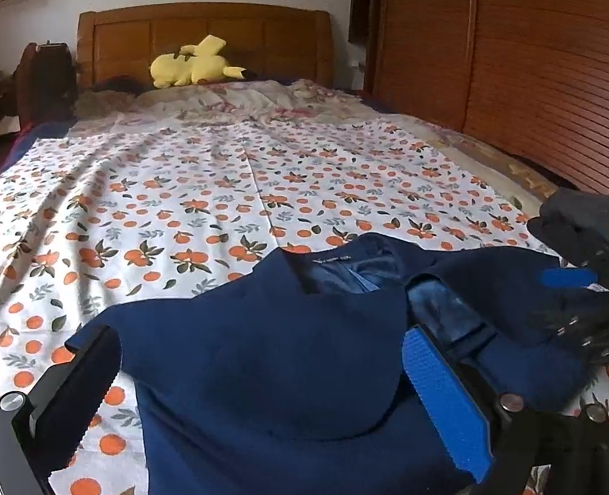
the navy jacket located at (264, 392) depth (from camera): 23.4 centimetres
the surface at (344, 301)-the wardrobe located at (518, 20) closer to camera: The surface at (344, 301)
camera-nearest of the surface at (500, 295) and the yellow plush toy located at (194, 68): The surface at (500, 295)
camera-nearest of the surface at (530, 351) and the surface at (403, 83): The surface at (530, 351)
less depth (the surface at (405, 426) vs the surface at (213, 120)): The surface at (405, 426)
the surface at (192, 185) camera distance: 62.0 centimetres
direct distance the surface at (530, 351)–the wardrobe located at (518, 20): 108.9 centimetres
